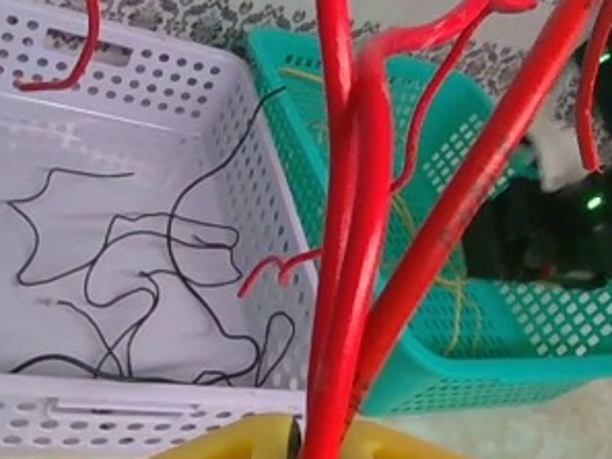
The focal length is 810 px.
Question: Camera-wise, the spot at <474, 322> or the spot at <571, 206>, which is closer?
Answer: The spot at <571, 206>.

Question: The spot at <157, 114> to the spot at <250, 40>, how far?
Answer: Roughly 10.2 centimeters.

Question: In terms of distance to the camera, which is greater: the spot at <157, 114> or the spot at <182, 260>?
Answer: The spot at <157, 114>.

Question: What distance separates the spot at <250, 40> from the camera?
Answer: Roughly 65.2 centimeters.

